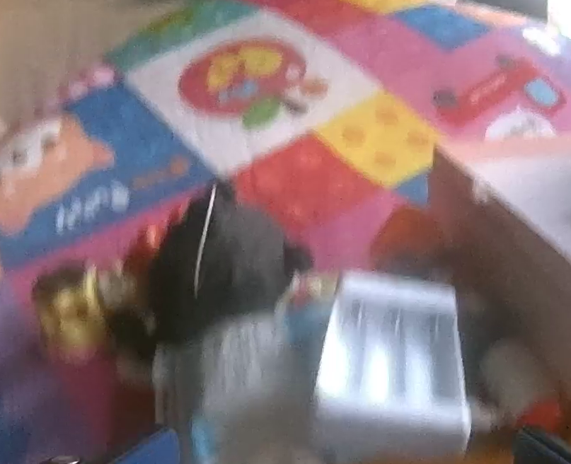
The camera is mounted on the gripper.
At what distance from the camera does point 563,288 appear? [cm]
17.6 centimetres

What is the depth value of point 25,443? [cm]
22.3 centimetres

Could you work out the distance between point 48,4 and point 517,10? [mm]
1200 millimetres

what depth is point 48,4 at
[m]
1.260 metres

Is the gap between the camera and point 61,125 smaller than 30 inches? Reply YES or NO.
YES

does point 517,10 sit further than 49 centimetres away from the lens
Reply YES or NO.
YES

